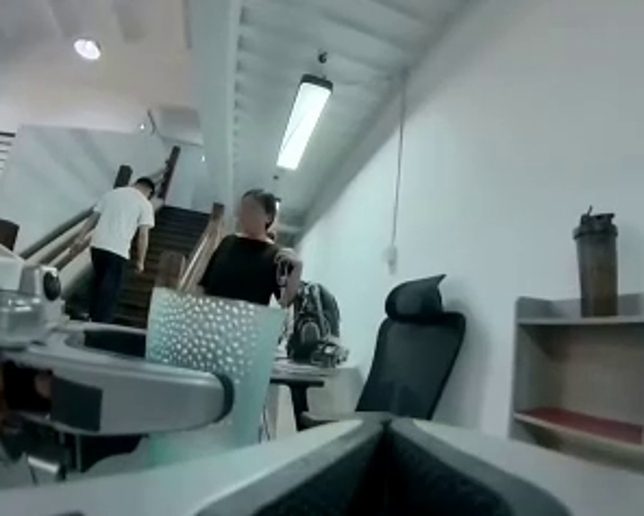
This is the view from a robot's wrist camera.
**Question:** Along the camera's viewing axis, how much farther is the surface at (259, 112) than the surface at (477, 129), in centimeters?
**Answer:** Roughly 153 cm farther from the camera.

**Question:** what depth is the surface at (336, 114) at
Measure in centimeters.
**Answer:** Its depth is about 251 cm.

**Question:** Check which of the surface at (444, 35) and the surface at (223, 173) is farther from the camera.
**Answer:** I'd go with the surface at (223, 173).

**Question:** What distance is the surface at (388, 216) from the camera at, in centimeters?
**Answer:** Maybe 181 cm.

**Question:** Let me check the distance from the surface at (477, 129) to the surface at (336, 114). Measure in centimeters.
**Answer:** It comes to 162 cm.

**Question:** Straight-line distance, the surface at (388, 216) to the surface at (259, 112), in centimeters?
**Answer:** That's roughly 156 cm.

